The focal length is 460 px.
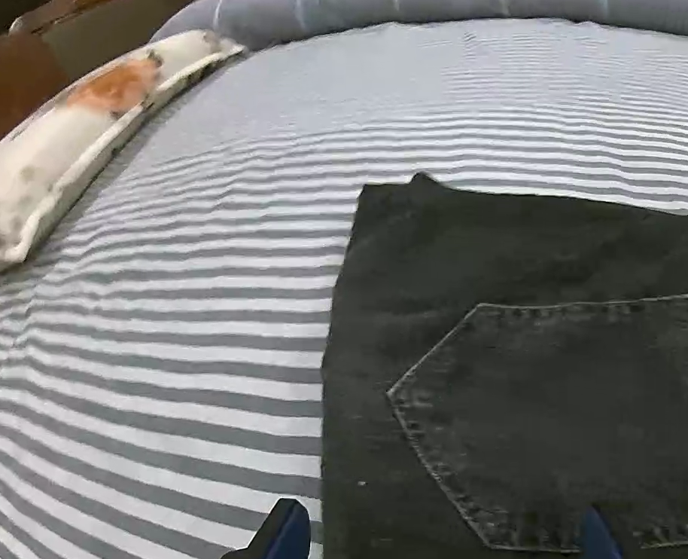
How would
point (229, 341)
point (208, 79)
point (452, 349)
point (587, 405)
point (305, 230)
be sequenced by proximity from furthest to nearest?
point (208, 79), point (305, 230), point (229, 341), point (452, 349), point (587, 405)

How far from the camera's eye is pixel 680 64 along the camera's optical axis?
46.8cm

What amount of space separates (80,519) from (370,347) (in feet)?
0.519

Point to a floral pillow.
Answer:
(56, 144)

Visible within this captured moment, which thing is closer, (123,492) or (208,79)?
(123,492)

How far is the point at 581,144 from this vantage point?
0.306 metres

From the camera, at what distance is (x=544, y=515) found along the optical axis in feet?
0.380

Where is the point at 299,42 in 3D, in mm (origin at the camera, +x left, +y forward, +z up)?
(104, 798, 451)

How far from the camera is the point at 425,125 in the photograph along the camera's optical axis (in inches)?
14.37

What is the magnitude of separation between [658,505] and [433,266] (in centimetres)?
14.0

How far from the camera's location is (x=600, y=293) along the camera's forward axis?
177mm

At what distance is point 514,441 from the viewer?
13.7 centimetres

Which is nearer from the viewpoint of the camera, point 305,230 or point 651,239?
point 651,239

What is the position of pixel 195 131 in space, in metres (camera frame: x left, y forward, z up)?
(0.174, 0.497, 0.174)

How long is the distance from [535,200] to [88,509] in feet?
0.893

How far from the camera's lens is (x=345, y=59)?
0.599 m

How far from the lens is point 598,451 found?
12.6cm

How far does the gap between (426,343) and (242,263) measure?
138mm

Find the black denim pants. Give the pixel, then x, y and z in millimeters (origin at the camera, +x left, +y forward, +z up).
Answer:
(576, 401), at (-80, 142, -41)
